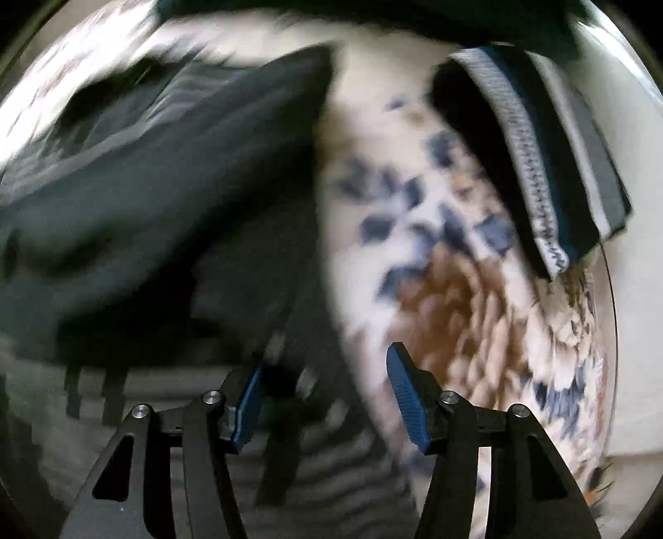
Please tell me the depth of the spot at (122, 210) as seen from the camera. Use cm. Digits only.
9.2

Does the spot at (181, 171) lie beyond 6 cm of the camera? Yes or no?
Yes

Depth-wise, the spot at (408, 70) or the spot at (537, 369): which comes first?
spot at (537, 369)

